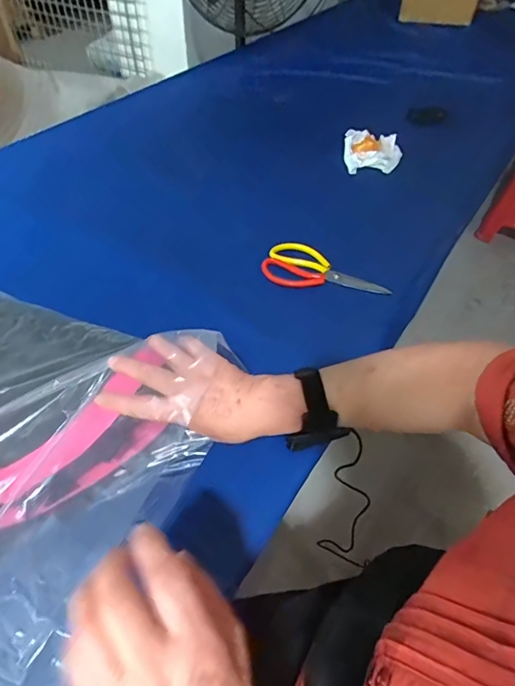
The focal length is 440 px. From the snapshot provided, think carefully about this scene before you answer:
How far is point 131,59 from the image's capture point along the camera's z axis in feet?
5.698

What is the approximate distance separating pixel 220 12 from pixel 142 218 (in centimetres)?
74.5

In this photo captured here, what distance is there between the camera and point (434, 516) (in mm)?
1315

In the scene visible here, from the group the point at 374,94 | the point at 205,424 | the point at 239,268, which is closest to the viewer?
the point at 205,424

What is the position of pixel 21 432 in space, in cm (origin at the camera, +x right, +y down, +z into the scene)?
(-24.8, 9.3, 45.6)

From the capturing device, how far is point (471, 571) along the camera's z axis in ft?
0.874

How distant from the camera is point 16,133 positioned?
204.1 centimetres

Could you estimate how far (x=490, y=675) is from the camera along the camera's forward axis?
0.231 metres

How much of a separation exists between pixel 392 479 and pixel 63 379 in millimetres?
1113

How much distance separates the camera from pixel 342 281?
71.7 centimetres

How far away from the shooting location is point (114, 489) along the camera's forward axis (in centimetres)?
49.4

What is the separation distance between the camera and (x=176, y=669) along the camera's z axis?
239mm

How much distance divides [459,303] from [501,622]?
210.6 cm

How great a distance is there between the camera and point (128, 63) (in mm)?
1750

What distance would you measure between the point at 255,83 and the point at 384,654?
4.246 feet

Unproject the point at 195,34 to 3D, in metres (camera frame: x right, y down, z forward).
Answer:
(-0.237, -1.180, 1.633)

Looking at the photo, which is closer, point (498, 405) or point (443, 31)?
point (498, 405)

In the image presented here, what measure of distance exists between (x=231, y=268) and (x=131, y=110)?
571mm

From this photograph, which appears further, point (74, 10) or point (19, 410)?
point (74, 10)

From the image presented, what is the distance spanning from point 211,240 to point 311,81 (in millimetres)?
553

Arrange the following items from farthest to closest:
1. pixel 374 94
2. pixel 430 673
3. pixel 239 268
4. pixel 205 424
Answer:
pixel 239 268 → pixel 374 94 → pixel 205 424 → pixel 430 673

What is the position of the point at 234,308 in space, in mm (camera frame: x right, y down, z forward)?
(-86, -126, 1578)
